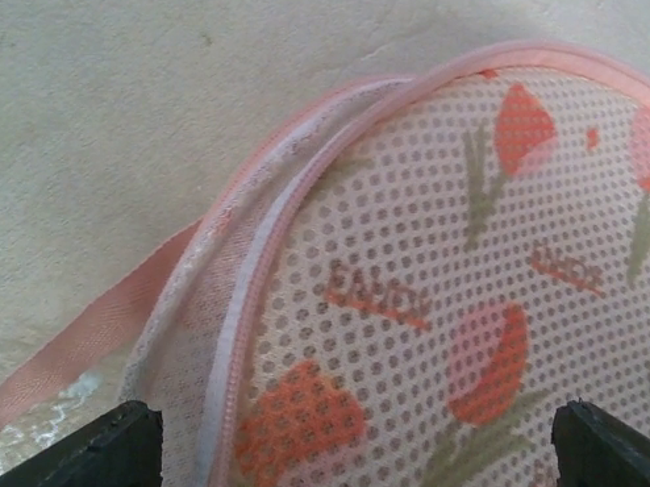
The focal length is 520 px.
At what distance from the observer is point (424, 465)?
0.107m

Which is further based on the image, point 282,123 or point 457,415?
point 282,123

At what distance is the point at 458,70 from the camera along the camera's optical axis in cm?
12.3

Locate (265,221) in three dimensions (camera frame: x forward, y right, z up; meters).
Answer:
(0.107, -0.012, 0.004)

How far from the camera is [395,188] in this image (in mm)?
113

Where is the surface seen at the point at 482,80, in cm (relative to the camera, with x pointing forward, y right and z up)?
(12.5, 3.9, 4.0)

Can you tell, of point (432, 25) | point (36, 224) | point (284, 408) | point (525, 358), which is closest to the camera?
point (284, 408)

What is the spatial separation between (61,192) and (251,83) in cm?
6.4

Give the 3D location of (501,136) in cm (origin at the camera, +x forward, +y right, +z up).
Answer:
(12.5, 4.4, 2.6)

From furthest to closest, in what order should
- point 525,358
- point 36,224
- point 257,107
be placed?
1. point 257,107
2. point 36,224
3. point 525,358

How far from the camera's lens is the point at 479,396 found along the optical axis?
0.114 metres

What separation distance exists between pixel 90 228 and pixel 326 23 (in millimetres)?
99

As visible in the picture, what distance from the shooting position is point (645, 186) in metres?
0.140

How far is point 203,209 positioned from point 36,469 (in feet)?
0.294

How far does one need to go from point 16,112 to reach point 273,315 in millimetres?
99

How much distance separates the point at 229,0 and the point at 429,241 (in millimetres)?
106

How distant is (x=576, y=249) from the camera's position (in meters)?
0.129

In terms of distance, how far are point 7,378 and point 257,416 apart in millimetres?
76

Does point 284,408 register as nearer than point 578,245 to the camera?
Yes

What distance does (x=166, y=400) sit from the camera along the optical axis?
0.112 meters

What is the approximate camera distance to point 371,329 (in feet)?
0.351

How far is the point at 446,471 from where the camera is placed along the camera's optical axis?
109mm
